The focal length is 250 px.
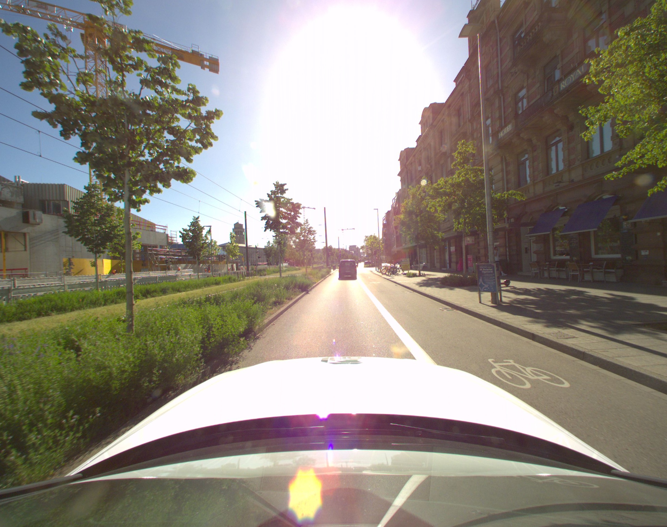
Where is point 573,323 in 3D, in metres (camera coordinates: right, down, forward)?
(4.80, 1.24, 5.10)

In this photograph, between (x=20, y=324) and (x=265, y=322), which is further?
(x=20, y=324)

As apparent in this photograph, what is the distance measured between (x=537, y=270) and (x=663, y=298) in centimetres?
666

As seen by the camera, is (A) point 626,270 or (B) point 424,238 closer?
(A) point 626,270

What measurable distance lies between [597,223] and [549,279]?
3.20 metres

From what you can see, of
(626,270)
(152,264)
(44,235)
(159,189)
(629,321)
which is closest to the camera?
(159,189)

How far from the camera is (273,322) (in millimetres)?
6454

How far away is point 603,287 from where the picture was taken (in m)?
8.94

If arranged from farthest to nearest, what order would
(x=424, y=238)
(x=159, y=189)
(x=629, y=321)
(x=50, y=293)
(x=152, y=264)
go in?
(x=152, y=264) → (x=424, y=238) → (x=50, y=293) → (x=629, y=321) → (x=159, y=189)

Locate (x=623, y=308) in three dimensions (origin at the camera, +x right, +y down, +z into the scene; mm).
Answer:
(6719, 1090, 5873)

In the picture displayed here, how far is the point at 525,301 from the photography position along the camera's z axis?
7660mm

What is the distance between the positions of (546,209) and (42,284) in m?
25.8

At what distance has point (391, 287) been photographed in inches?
591

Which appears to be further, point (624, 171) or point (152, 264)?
point (152, 264)

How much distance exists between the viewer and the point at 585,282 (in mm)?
10379

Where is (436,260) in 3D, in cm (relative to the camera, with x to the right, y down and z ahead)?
(1210, -20, 3085)

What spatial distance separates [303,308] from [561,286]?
10.2 m

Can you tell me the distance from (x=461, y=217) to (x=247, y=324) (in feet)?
44.3

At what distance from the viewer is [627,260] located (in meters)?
9.95

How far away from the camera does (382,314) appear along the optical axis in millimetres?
7337

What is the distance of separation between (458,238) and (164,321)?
25.2 meters

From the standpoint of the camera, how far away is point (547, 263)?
1294 centimetres

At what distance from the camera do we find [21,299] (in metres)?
9.66
